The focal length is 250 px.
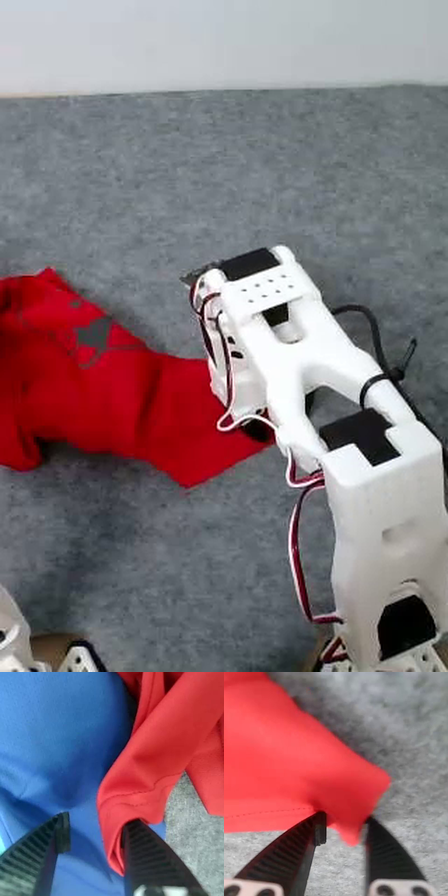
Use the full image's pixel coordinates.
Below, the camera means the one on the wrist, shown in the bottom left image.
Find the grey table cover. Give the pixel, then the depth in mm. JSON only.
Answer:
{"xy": [211, 866], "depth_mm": 213}

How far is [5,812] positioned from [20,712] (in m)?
0.045

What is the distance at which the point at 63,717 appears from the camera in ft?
0.370

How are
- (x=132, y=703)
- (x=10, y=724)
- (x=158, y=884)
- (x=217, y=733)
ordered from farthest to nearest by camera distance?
(x=217, y=733), (x=132, y=703), (x=10, y=724), (x=158, y=884)

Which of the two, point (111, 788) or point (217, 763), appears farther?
point (217, 763)

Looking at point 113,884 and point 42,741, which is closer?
point 42,741

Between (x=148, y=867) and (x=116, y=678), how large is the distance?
0.085 m

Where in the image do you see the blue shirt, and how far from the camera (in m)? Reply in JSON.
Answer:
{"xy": [34, 726], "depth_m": 0.108}

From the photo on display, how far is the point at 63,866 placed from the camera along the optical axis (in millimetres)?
148

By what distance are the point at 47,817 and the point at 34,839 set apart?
2.7 cm

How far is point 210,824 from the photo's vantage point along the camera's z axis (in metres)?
0.201

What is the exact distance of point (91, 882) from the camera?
165 mm

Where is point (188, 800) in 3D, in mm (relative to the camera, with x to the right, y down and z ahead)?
(55, 12, 193)

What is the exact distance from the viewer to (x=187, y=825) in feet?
0.657

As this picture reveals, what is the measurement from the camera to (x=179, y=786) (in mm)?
190

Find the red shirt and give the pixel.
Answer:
(187,726)

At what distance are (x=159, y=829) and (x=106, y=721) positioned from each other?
0.095m

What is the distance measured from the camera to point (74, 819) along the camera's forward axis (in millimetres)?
142

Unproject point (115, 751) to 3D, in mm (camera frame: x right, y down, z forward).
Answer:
(2, -17, 136)

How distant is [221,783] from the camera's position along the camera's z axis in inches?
6.85
